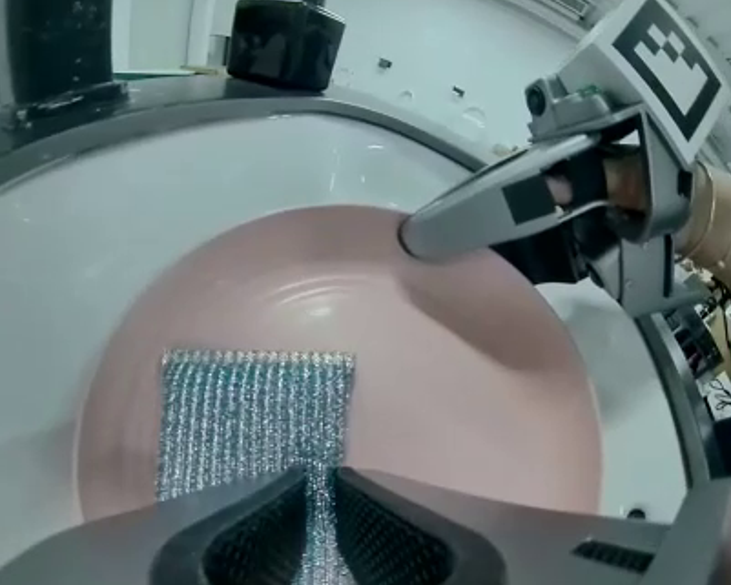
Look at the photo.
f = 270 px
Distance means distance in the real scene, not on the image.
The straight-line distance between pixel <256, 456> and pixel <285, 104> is 8 inches.
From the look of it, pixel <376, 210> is 6 inches from the camera.
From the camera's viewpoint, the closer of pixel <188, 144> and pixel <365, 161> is pixel <188, 144>.
